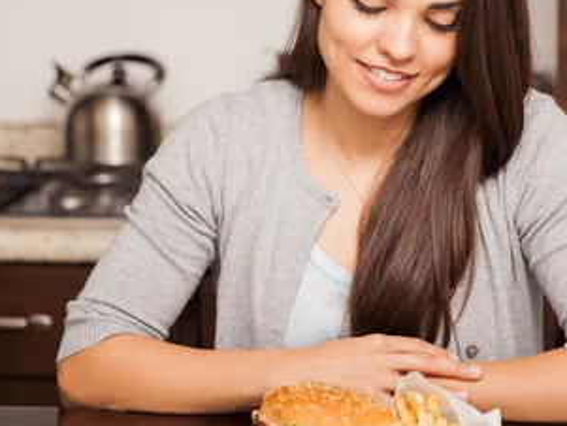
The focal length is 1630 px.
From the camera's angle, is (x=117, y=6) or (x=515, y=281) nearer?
(x=515, y=281)

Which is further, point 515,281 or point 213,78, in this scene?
point 213,78

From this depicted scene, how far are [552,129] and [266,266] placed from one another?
1.25ft

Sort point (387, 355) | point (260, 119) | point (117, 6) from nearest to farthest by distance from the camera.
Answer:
point (387, 355)
point (260, 119)
point (117, 6)

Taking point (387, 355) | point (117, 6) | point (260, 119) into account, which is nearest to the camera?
point (387, 355)

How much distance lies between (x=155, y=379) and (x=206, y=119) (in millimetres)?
395

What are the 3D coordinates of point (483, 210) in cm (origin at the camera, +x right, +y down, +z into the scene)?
(24, 0, 195)

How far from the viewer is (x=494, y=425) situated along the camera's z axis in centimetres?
158

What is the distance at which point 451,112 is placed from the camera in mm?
1961

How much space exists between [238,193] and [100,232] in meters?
0.84

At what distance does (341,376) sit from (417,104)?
44 centimetres

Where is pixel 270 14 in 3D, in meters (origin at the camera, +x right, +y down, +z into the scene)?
(-0.03, -0.41, 3.34)

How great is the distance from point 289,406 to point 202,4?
194 centimetres

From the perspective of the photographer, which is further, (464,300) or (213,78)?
(213,78)

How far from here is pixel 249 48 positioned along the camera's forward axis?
132 inches

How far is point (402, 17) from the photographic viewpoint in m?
1.78

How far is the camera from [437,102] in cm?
197

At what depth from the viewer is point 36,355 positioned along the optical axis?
2836 millimetres

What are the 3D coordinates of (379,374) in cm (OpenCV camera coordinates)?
(10, 17, 168)

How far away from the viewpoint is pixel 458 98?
1.96 metres

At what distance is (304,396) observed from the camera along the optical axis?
5.02 ft

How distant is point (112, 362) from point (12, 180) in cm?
142

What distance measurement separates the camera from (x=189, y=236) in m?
1.96
